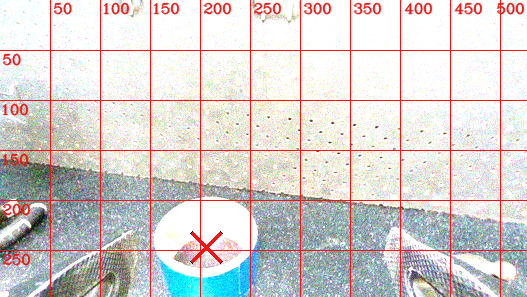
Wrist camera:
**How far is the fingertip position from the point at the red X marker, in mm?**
Around 207 mm, I'd say.

